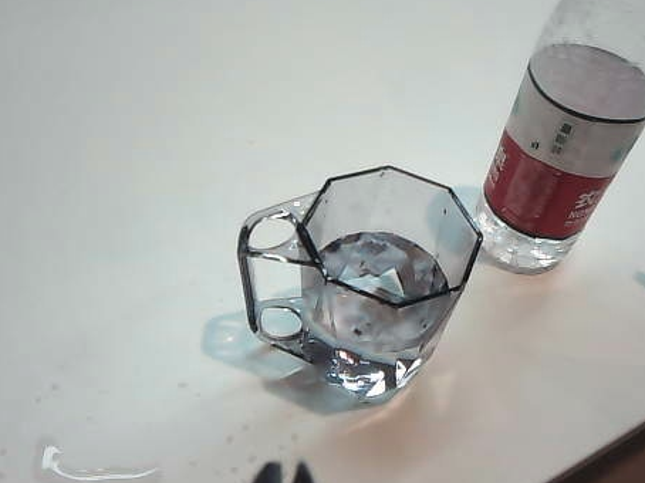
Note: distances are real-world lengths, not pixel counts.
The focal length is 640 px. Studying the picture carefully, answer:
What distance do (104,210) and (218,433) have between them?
168 mm

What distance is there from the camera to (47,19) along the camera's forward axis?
540 mm

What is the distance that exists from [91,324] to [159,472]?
0.309ft

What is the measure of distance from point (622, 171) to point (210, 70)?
0.328 meters

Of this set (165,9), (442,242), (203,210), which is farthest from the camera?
(165,9)

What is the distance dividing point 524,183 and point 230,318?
18.4 cm

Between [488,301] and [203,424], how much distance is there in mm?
181

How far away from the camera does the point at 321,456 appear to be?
0.324 meters

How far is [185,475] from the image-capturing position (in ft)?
1.032

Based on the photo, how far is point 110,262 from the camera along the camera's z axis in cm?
39.0

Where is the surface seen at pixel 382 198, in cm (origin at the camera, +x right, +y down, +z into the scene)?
(3.0, -2.2, 32.0)

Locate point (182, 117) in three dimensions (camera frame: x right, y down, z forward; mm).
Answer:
(-103, -91, 477)

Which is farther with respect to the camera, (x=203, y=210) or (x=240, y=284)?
(x=203, y=210)

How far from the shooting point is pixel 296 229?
0.287 meters

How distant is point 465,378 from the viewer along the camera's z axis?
1.173 feet

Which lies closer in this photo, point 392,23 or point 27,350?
point 27,350

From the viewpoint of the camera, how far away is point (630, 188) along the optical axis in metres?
0.467

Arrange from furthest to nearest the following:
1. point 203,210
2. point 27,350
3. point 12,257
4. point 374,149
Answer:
point 374,149 → point 203,210 → point 12,257 → point 27,350

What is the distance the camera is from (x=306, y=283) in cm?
29.6

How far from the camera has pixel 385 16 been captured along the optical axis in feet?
1.927

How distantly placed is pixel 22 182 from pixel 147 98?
112 millimetres

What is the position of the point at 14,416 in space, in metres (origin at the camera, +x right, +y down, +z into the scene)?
(-0.151, 0.086, 0.327)

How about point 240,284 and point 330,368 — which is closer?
point 330,368
